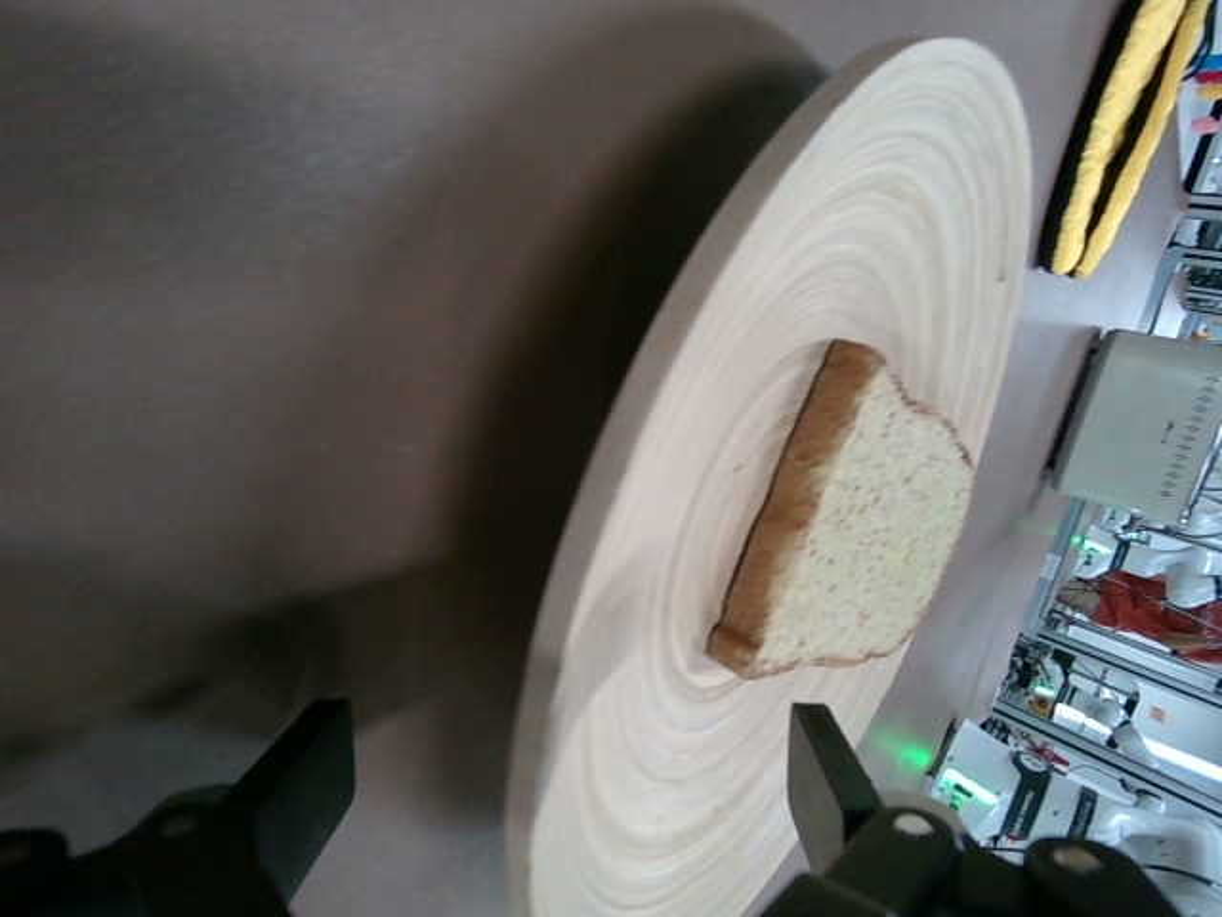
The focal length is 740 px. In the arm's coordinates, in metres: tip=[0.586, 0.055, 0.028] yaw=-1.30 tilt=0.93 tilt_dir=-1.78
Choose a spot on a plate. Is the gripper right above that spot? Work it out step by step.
Plate: at (898, 251)
Going straight down, the gripper lands at: (474, 681)
Gap right in the picture: about 0.177 m
Gap up in the picture: about 0.081 m
Picture right, in the arm's axes = (cos(yaw), sin(yaw)) = (cos(-1.30), sin(-1.30)) = (0.267, -0.964)
Picture up, in the arm's axes = (-sin(yaw), cos(yaw)) = (0.964, 0.267)
Move = gap right * picture right + gap up * picture up = 0.177 * (0.267, -0.964) + 0.081 * (0.964, 0.267) = (0.125, -0.149) m
Target = tip + move = (0.586, 0.055) + (0.125, -0.149) = (0.711, -0.094) m
Length of the move = sqrt(0.125^2 + (-0.149)^2) = 0.194 m
Lined up (within 0.02 m)? 0.194 >= 0.02, so no
